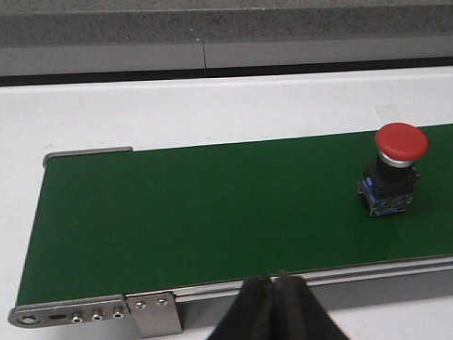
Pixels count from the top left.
Would the red button at [403, 141] sit on the right once the photo is rotated through 180 degrees?
A) yes
B) no
Answer: B
If I push the red button at [403, 141] from its right side, will it move toward the centre or away from the centre of the photo?
A) away from the centre
B) toward the centre
Answer: B
